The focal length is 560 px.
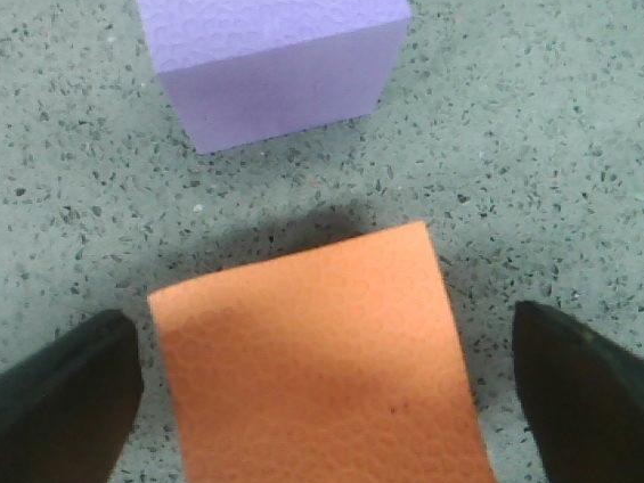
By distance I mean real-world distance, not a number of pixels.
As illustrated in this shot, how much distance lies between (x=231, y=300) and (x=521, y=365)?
5.7cm

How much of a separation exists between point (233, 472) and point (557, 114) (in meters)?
0.153

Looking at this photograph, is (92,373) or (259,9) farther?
(259,9)

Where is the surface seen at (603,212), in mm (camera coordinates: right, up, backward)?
(92, 10, -184)

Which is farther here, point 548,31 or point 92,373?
point 548,31

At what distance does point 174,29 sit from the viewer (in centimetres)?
12.4

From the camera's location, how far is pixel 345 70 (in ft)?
0.473

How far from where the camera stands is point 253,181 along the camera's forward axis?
0.179 m

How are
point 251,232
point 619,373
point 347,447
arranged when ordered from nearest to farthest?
1. point 619,373
2. point 347,447
3. point 251,232

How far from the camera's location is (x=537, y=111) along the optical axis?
188 mm

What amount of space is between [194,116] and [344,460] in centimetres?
9.3

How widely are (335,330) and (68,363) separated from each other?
0.050m

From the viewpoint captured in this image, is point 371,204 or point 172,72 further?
point 371,204

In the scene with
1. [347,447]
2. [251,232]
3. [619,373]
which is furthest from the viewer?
[251,232]

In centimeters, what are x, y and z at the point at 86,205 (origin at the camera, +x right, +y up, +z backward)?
(-7.4, 1.1, -17.6)

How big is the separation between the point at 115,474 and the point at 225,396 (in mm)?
76

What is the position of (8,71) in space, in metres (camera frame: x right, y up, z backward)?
(-0.102, 0.055, -0.181)

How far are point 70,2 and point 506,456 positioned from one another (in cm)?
20.1

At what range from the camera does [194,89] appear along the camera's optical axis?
0.437ft

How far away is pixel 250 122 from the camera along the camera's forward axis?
0.163m

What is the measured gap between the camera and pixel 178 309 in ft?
0.372

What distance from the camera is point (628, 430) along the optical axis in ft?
0.247

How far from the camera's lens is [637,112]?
190 millimetres
